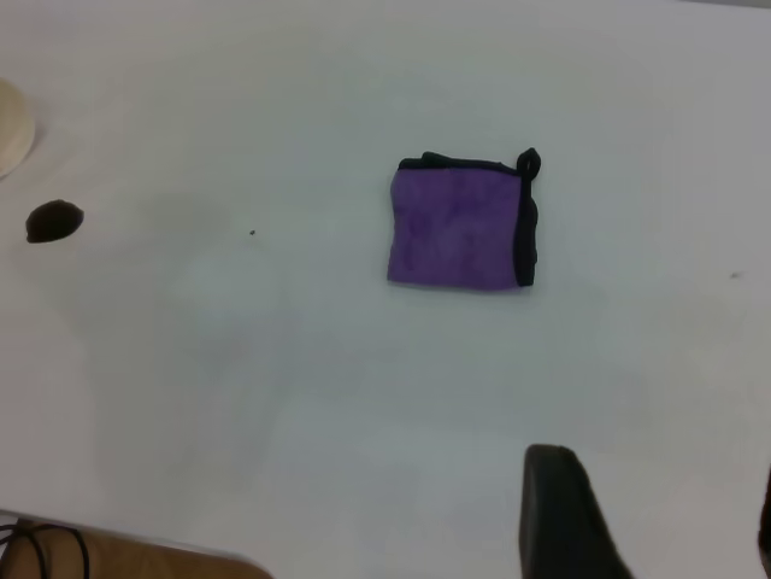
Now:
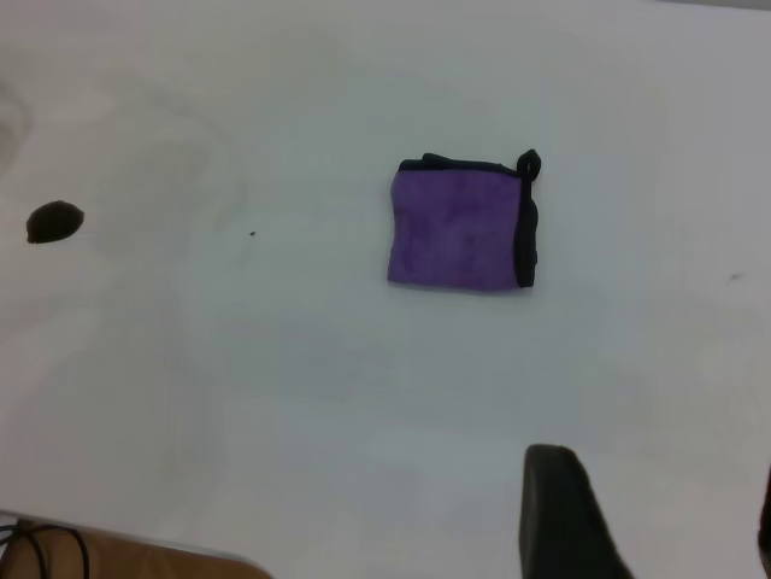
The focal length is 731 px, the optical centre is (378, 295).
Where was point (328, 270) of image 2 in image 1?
[327, 270]
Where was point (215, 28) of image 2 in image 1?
[214, 26]
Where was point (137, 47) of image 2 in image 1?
[136, 45]
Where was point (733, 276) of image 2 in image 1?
[733, 275]
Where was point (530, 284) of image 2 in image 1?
[530, 282]
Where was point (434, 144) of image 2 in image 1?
[433, 143]
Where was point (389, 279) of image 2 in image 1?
[389, 278]
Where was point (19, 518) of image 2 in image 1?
[20, 517]
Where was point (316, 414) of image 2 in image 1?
[316, 414]
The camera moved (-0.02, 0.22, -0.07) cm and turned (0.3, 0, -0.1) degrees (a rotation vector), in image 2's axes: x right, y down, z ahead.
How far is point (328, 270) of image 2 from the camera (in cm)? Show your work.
In image 1: (327, 270)
Lens distortion: small
Corrected for the turn = (327, 270) rotated by (-0.3, 0, 0.1) degrees = (327, 274)
Parallax in y = 274 - 270 = 4 px, too small to triangulate
Depth ≈ 56.6 cm
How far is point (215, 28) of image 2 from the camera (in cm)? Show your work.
In image 1: (214, 26)
Lens distortion: small
Corrected for the turn = (214, 26) rotated by (-0.3, 0, 0.1) degrees = (215, 30)
Parallax in y = 30 - 28 = 2 px, too small to triangulate
Depth ≈ 72.2 cm
